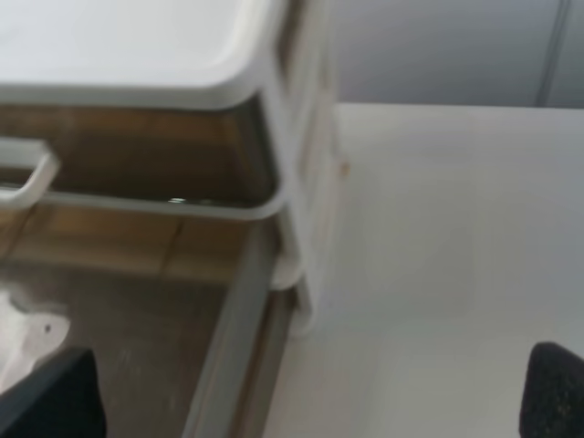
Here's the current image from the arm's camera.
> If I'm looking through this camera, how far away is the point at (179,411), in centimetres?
Estimated at 45.6 cm.
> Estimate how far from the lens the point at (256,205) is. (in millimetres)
I'd estimate 323 mm.
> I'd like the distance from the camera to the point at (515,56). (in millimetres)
625 mm.
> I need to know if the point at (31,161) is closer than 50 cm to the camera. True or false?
true
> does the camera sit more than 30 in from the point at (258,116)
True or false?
false
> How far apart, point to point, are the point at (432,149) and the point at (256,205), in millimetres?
My estimate is 304 mm.
